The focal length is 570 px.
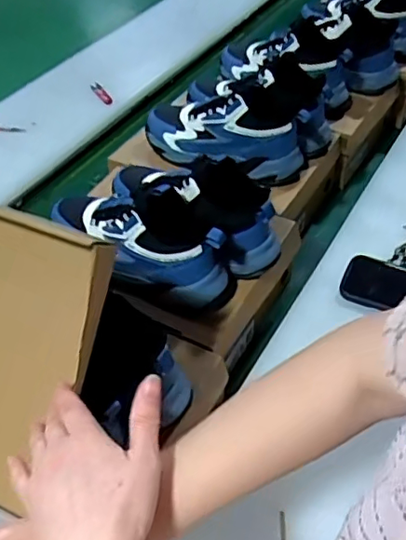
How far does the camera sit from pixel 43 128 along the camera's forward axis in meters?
1.178

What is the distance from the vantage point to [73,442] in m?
0.375

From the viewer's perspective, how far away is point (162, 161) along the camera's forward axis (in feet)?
3.067

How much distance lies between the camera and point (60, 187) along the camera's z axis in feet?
3.650

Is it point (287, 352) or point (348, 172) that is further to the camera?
point (348, 172)

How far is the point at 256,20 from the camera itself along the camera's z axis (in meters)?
1.590

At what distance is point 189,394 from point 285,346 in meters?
0.212

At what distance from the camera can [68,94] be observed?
3.940 ft

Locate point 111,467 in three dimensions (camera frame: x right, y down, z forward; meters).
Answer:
(-0.057, 0.123, 0.350)

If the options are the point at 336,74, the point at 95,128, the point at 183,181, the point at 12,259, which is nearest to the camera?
the point at 12,259

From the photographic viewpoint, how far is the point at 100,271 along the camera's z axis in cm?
42.5

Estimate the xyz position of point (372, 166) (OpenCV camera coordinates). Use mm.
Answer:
(329, -202, 1101)

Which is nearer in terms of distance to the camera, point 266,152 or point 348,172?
point 266,152

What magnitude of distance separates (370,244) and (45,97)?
0.734 m

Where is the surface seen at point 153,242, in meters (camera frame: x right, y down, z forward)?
(-0.057, -0.031, 0.650)

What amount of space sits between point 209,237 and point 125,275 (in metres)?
0.134

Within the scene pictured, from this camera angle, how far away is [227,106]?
0.829 metres

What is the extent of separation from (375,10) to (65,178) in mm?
681

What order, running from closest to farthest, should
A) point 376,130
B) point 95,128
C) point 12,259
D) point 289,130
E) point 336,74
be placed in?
point 12,259 → point 289,130 → point 336,74 → point 376,130 → point 95,128

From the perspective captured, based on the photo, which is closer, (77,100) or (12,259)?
(12,259)

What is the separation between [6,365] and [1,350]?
1.7cm

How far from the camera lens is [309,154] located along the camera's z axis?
0.911 metres

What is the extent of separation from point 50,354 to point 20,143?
2.278ft
